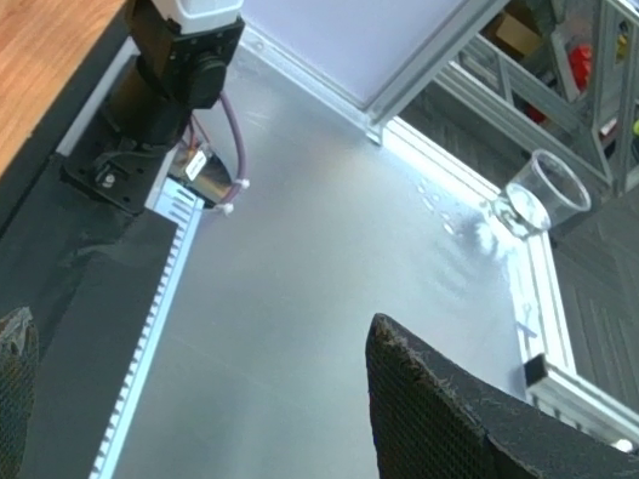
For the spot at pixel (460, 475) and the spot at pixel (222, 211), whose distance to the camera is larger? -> The spot at pixel (222, 211)
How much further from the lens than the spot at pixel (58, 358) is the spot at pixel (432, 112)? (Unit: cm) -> 263.8cm
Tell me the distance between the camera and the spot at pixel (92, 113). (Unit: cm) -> 65.4cm
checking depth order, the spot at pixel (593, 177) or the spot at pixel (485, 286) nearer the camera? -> The spot at pixel (485, 286)
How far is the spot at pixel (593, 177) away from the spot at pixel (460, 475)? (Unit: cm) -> 324.9cm
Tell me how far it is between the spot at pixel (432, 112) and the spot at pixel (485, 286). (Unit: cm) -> 229.9cm
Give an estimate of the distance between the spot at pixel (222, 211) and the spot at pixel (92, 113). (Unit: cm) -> 14.0cm
